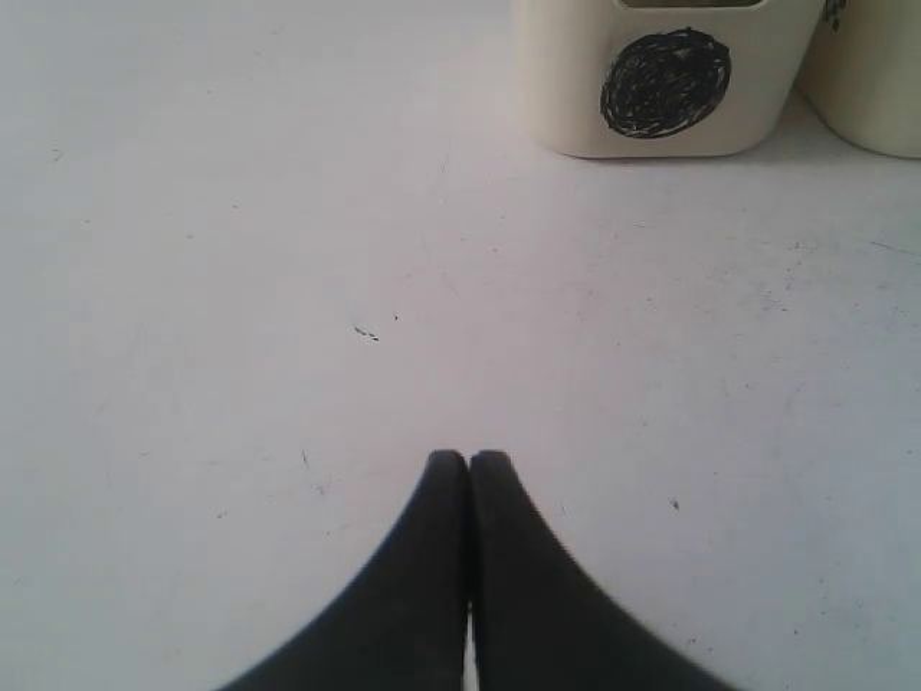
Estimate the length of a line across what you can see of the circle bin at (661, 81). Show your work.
True span ≈ 15.1 cm
Opposite edges: (518, 78), (793, 78)
Span in pixels = 793 - 518 = 275 px
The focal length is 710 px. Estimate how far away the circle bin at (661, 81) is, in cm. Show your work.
Depth = focal length · true span / span in pixels = 710 · 15.1 / 275 = 39.0 cm
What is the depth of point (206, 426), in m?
0.284
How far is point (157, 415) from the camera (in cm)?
28.9
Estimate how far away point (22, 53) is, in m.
0.560
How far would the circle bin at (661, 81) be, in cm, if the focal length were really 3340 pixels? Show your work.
Depth = focal length · true span / span in pixels = 3340 · 15.1 / 275 = 183.4 cm
